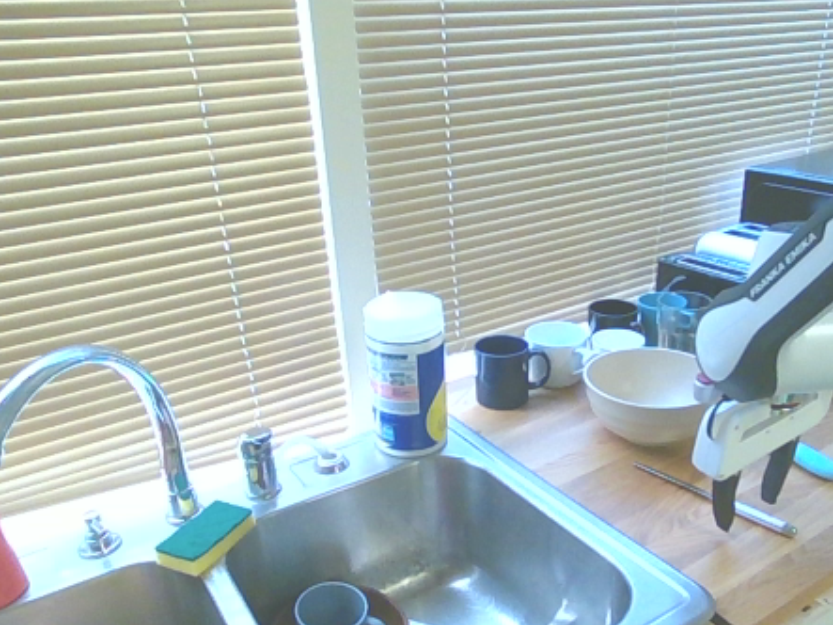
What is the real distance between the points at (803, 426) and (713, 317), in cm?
27.4
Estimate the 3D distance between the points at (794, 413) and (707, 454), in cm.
12.7
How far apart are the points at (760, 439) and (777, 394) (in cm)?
16.2
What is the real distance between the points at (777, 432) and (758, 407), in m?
0.063
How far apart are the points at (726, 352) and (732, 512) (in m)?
0.277
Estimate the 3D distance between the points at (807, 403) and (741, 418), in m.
0.128
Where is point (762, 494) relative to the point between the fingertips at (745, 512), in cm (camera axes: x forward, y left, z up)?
2.2, -3.0, 1.8
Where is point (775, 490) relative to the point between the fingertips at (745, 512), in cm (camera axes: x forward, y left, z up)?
0.5, -3.7, 2.6
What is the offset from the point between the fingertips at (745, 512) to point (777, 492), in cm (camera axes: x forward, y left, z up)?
0.3, -3.9, 2.4
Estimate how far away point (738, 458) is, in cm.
77.5
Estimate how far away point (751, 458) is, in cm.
79.1
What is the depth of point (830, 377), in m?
0.634
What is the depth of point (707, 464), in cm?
76.7
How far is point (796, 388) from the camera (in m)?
0.640
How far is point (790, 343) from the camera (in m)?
0.596
